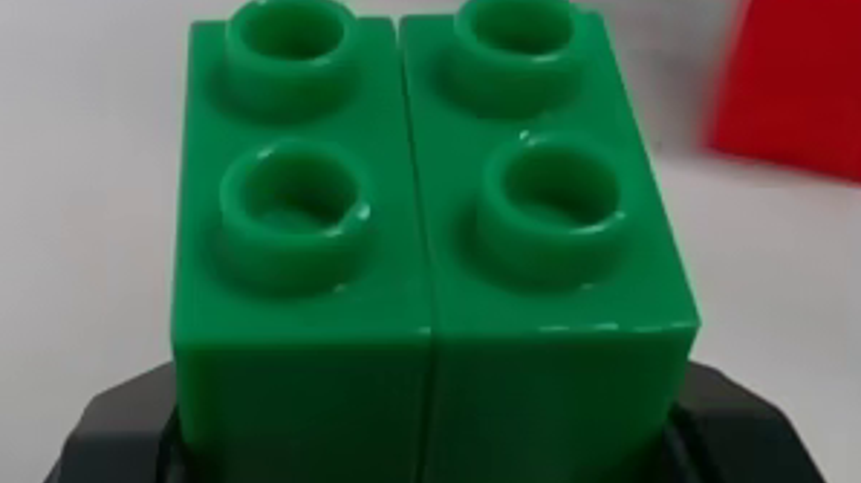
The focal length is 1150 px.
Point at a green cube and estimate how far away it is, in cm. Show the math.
Position in the image: (301, 313)
Opposite edges: (177, 253), (423, 253)
Size in the image = 423 − 177 = 246 px
Physical size ≈ 1.7 cm
Distance from the camera = focal length × physical size ÷ size in the image = 1150 × 1.7 ÷ 246 = 7.9 cm
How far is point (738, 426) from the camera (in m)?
0.08
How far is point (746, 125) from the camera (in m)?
0.19
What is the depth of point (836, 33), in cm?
17.7
